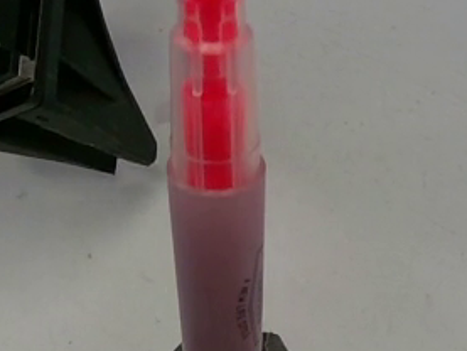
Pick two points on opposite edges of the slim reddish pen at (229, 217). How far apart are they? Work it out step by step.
Real span: about 1.1 cm
Edges: (171, 217), (263, 217)
Span in the image = 263 - 171 = 92 px
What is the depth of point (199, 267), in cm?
7.8
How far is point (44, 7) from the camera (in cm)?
26.7
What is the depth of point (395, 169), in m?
0.328
